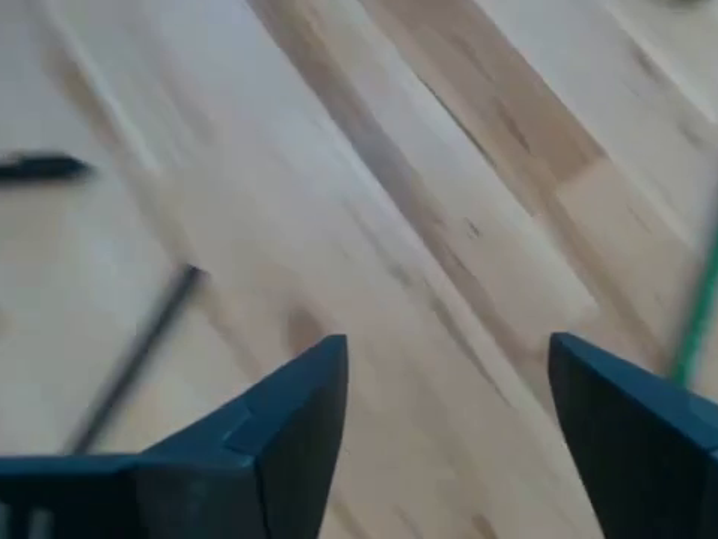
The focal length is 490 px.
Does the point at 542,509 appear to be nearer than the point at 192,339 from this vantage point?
Yes

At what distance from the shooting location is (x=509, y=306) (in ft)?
0.645

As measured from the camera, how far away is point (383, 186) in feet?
0.702

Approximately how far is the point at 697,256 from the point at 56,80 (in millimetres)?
309

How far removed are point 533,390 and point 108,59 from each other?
9.97 inches

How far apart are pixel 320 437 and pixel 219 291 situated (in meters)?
0.149

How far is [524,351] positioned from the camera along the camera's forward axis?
19.3 cm

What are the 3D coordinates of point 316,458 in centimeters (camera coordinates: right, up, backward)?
(-0.7, -3.2, -8.1)

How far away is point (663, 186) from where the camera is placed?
19.2 cm

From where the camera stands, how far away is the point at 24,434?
22.8cm

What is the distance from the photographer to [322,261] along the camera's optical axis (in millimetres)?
214

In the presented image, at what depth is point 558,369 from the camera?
9.6 centimetres

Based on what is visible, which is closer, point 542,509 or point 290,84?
point 542,509

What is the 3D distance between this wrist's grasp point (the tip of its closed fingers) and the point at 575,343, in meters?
0.026

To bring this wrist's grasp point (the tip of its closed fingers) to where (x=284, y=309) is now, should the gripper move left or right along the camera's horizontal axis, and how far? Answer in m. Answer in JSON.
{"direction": "left", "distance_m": 0.053}

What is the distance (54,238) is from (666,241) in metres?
0.274

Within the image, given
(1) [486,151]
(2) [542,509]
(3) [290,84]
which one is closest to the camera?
(2) [542,509]

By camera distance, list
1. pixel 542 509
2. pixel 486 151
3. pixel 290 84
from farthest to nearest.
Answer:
pixel 290 84 > pixel 486 151 > pixel 542 509

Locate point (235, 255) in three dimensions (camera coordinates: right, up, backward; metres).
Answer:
(-0.054, 0.006, -0.222)

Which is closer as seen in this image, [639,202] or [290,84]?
[639,202]

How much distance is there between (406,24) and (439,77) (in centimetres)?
3.1

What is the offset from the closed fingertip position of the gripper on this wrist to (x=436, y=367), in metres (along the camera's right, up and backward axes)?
(0.011, -0.022, -0.091)

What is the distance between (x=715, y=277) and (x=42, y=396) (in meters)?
0.294

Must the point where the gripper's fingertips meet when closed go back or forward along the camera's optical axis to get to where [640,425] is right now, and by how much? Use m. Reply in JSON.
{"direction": "back", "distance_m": 0.041}

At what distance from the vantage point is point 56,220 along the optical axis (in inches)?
9.49

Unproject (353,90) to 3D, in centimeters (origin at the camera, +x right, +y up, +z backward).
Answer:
(-0.2, 8.2, -22.3)

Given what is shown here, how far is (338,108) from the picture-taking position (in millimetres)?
223
